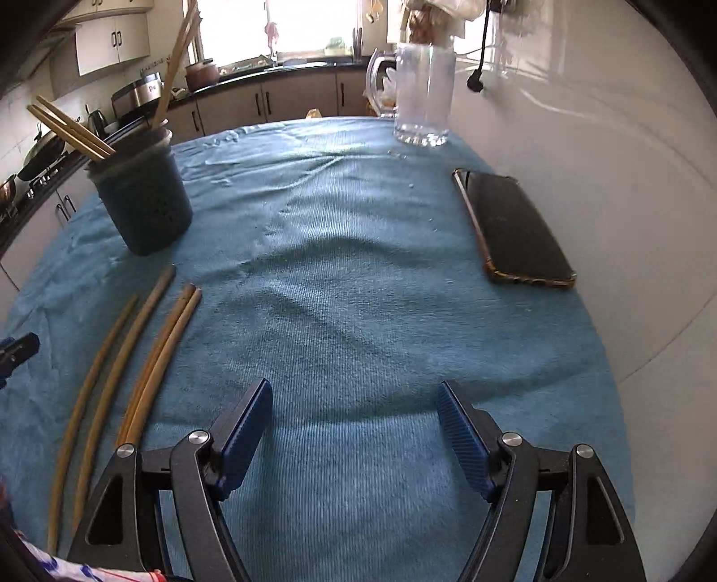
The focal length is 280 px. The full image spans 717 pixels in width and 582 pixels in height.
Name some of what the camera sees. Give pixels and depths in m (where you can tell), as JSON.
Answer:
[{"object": "clear glass mug", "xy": [421, 94]}, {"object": "towel", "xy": [359, 291], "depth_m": 0.162}, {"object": "black phone", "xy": [511, 228], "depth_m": 0.189}]

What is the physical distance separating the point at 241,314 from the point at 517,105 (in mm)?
524

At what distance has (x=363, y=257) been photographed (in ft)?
0.59

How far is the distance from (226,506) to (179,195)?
9.10 inches

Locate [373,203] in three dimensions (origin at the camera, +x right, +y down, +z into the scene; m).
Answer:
(0.017, -0.090, 0.221)

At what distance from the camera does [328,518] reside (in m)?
0.09

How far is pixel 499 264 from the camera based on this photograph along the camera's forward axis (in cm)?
16.6

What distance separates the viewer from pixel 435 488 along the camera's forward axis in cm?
9.5

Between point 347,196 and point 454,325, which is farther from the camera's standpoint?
point 347,196

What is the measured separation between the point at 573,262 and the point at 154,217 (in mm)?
468

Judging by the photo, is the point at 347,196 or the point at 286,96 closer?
the point at 347,196

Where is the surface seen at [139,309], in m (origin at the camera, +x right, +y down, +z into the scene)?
(-0.157, 0.000, 0.157)

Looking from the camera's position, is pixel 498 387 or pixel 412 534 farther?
pixel 498 387

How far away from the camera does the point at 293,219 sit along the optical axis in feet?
0.68

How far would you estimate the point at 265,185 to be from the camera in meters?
0.25

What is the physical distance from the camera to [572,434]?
101mm

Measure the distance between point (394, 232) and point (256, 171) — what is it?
0.19 metres

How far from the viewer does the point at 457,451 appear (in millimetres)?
89
